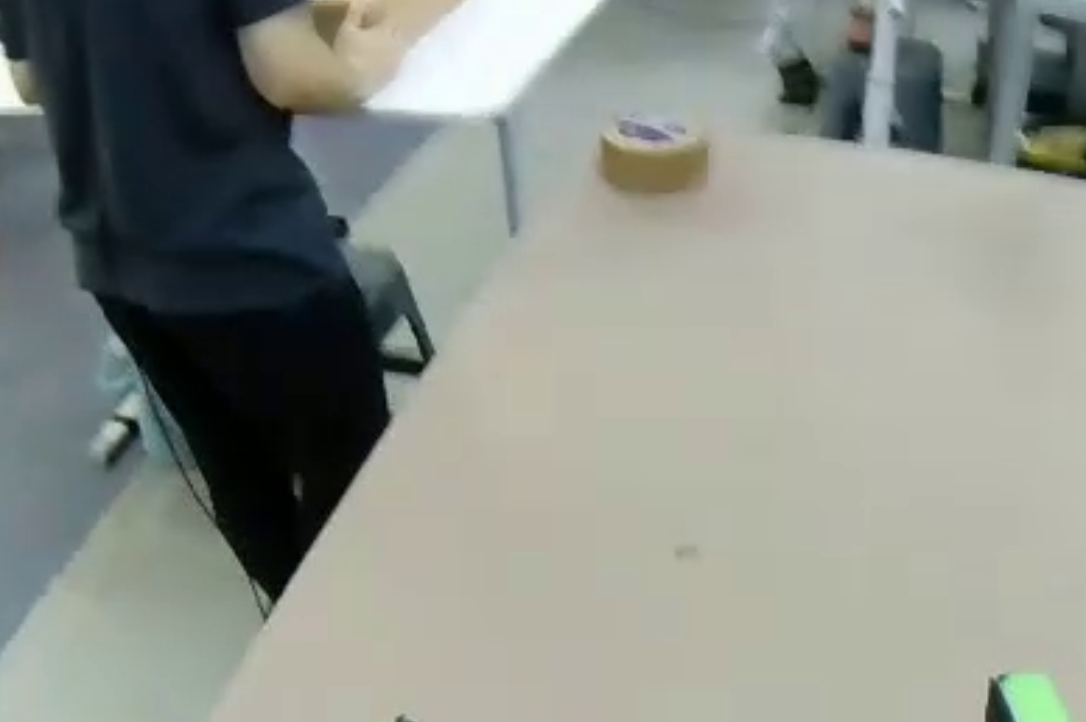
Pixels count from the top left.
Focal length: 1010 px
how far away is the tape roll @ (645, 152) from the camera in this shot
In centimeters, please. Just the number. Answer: 94
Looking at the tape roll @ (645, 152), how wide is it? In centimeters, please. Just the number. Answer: 11
